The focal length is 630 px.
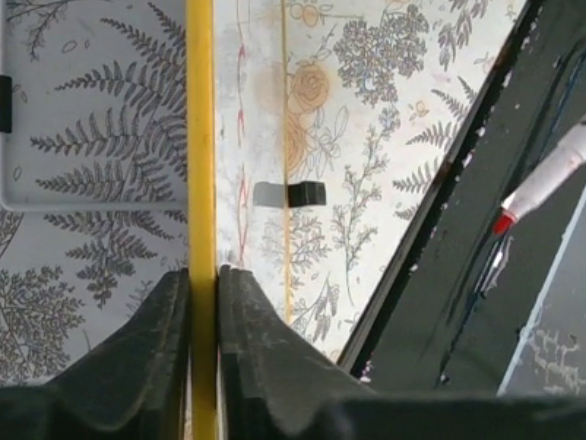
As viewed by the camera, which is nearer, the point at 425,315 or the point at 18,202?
the point at 18,202

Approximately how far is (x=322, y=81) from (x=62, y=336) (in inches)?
8.32

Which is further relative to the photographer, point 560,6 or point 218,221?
point 560,6

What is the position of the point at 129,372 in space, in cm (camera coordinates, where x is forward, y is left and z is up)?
(8.2, 2.2, -2.0)

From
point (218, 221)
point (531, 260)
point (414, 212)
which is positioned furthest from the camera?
point (531, 260)

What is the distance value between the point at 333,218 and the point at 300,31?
11.5 centimetres

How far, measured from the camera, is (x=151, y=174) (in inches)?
12.77

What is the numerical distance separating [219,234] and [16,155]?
18.4 centimetres

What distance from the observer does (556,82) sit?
51.1cm

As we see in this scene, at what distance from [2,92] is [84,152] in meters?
0.048

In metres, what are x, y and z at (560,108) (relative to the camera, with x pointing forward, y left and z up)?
(0.513, -0.207, 0.087)

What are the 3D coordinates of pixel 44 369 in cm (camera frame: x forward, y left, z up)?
(29.6, 12.2, -7.3)

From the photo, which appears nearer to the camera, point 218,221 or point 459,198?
point 218,221

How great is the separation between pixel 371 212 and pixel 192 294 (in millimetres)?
294

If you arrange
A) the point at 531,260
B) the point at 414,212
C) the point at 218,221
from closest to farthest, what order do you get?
1. the point at 218,221
2. the point at 414,212
3. the point at 531,260

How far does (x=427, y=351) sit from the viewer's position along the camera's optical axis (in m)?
0.441

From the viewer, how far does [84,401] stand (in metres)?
0.070

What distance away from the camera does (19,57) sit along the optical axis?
0.284 m

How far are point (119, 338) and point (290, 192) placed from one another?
0.256 meters

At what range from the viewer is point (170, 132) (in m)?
0.330

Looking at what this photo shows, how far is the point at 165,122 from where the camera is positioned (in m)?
0.328

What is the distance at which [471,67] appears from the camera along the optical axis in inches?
18.05

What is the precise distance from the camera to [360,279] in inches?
16.03
